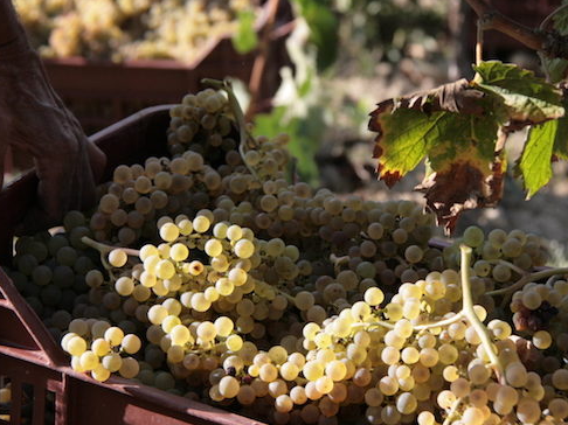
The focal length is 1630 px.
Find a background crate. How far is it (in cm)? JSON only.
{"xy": [164, 76], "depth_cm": 239.7}
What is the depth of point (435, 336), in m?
1.080
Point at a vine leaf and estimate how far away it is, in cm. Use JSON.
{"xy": [441, 146], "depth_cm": 109.9}
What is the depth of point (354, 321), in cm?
109.4
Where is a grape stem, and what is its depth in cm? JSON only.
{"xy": [473, 314], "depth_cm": 105.8}
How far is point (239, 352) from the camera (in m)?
1.107
